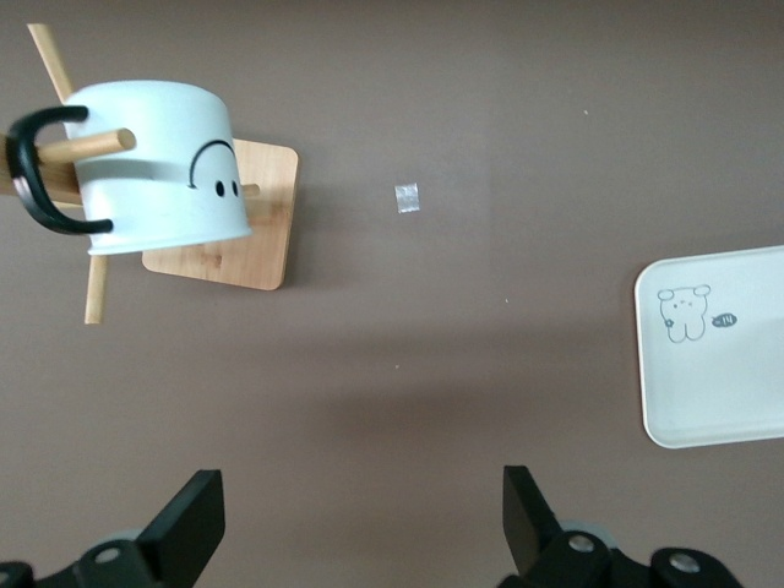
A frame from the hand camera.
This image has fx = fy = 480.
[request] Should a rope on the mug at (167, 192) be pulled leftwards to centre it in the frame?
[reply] no
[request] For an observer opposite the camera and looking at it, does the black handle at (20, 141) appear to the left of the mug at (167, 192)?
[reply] no
